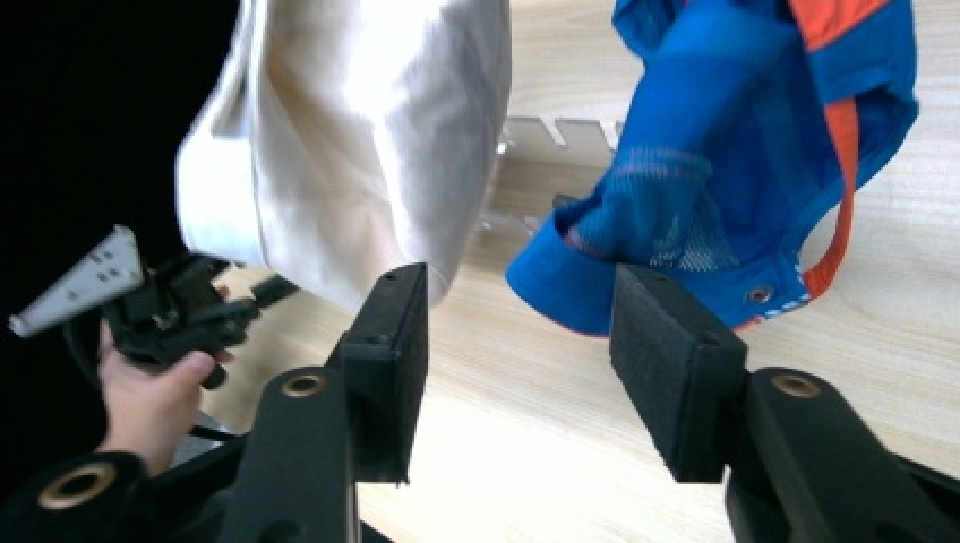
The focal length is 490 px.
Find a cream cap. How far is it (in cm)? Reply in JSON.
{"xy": [363, 136], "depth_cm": 20.4}
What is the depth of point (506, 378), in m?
0.355
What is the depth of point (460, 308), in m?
0.387
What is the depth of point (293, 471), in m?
0.054
